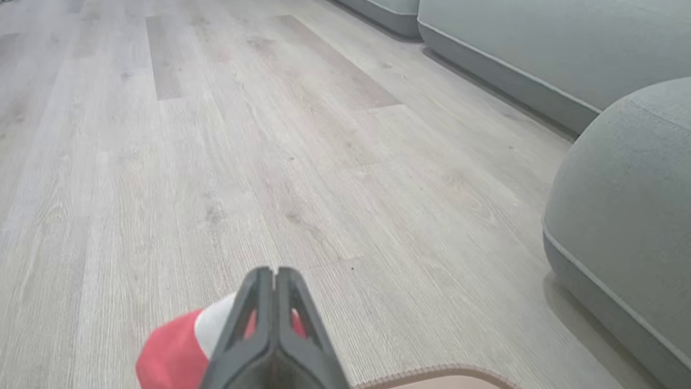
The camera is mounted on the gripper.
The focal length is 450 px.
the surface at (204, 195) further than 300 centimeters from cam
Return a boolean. False
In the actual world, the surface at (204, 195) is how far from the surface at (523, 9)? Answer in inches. 40.2 inches.
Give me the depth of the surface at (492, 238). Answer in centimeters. 92.3 centimeters.
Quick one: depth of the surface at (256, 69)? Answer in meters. 1.740 meters.
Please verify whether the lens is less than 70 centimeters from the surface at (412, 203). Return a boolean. False
